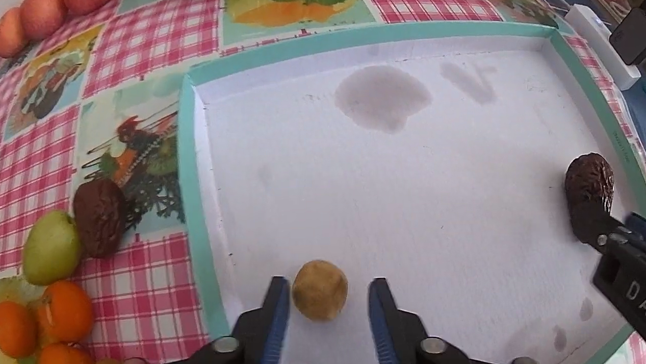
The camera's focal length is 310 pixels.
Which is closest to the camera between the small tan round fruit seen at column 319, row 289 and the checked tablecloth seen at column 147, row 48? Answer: the small tan round fruit
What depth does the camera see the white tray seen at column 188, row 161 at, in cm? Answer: about 13.9 cm
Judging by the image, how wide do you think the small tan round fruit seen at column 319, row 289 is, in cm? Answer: about 2.5 cm
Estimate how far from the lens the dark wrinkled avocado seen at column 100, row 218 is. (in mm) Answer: about 134 mm
